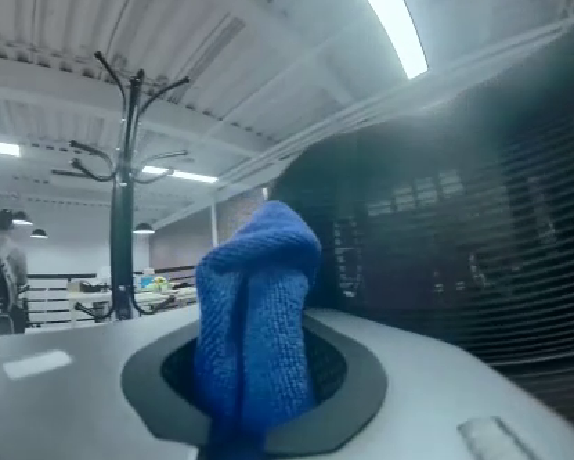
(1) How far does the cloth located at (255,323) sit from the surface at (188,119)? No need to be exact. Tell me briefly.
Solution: Around 2.8 metres.
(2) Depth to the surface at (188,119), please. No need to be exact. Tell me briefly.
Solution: Roughly 2.2 metres from the viewpoint.
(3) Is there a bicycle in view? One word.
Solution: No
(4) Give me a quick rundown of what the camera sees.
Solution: A blue knitted fabric item is sticking up out of a dark-rimmed opening in a pale surface, next to a big dark glossy panel. Behind it is a large room with a black coat stand, a cluttered table and hanging lamps. A person is partly visible at the left edge.
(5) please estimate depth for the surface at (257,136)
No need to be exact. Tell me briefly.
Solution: Depth: 3.2 metres.
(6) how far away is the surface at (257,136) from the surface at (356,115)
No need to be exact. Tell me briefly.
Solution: approx 1.6 metres
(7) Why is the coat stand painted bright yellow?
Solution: It isn't yellow, the coat stand is black.
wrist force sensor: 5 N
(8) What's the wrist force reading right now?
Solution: 5 N
